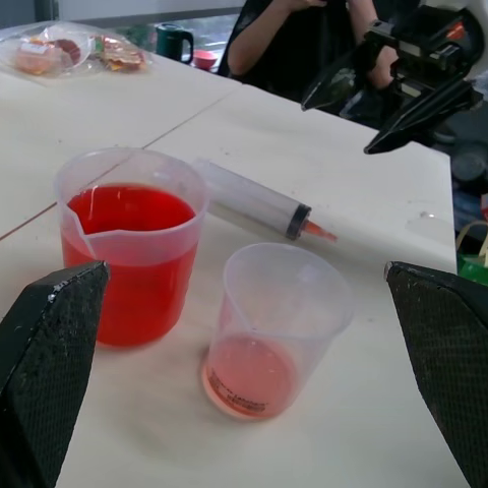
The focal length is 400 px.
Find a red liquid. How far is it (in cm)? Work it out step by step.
Pixel: (251, 375)
Edge pixels: (206, 363), (295, 393)
Apparent span = √((295 - 206)² + (393 - 363)²) = 94 px
Real span ≈ 5.7 cm
Depth = focal length · real span / apparent span = 400 · 5.7 / 94 = 24.3 cm
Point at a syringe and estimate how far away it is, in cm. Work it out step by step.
Pixel: (235, 192)
Edge pixels: (255, 221), (270, 189)
Apparent span = √((270 - 255)² + (221 - 189)²) = 35 px
Real span ≈ 3.7 cm
Depth = focal length · real span / apparent span = 400 · 3.7 / 35 = 42.3 cm
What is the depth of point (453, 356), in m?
0.073
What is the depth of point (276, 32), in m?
0.986
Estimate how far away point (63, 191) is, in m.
0.240
